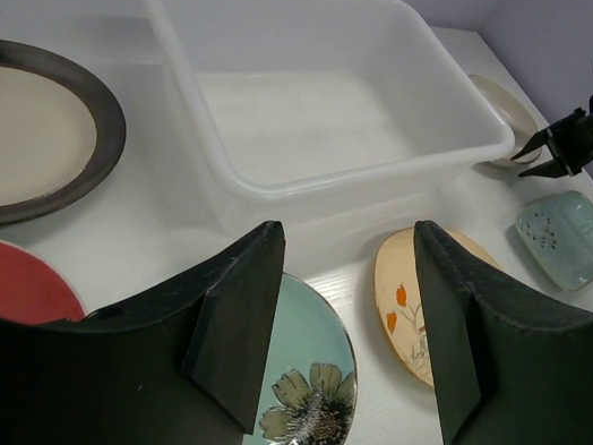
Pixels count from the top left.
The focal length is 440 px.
TCP to the tan plate at [397, 294] along tool axis: 5.1 in
tool tip to the cream divided plate at [60, 117] along axis: 9.7 in
the cream divided plate at [60, 117] left or right of hand: left
